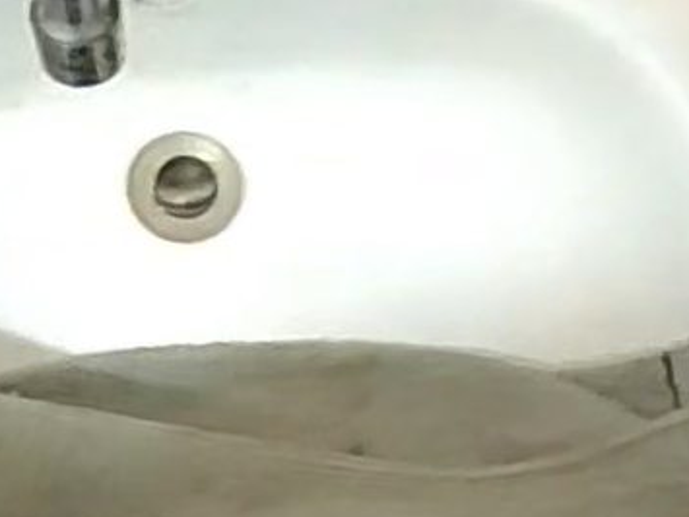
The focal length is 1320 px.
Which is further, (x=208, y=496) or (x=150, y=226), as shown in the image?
(x=150, y=226)

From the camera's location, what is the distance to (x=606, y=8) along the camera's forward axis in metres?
0.609

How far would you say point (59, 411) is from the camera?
657 millimetres

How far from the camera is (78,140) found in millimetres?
723

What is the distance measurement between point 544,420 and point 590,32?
0.618 ft

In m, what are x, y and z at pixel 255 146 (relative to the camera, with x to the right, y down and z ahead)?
(-0.049, -0.061, 0.723)

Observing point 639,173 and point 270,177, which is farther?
point 270,177

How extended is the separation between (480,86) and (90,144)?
216mm

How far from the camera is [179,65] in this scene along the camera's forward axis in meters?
0.718

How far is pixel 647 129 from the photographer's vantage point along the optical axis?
0.620 metres

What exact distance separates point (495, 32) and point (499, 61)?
15 mm

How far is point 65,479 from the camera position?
652 mm

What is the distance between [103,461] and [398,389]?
0.156 meters

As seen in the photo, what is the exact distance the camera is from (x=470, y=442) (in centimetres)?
65.6

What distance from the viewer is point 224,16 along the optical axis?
0.706m

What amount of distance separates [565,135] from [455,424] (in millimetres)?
154

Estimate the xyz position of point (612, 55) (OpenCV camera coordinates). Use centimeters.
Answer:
(12.4, -9.4, 61.7)

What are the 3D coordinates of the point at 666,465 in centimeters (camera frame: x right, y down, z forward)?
(14.3, 9.2, 58.5)

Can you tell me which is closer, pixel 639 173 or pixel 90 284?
pixel 639 173

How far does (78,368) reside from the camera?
0.706 m

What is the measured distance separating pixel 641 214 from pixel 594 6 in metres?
0.101
